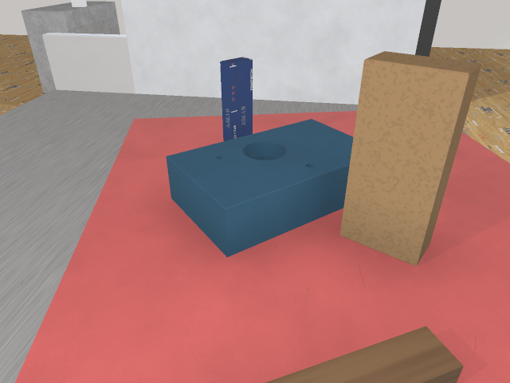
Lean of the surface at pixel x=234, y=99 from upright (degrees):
0 deg
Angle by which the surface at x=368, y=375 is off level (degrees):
0 deg
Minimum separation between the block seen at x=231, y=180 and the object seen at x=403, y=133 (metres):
0.015 m
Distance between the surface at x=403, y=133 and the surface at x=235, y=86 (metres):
0.168 m
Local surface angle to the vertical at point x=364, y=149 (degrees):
0 deg
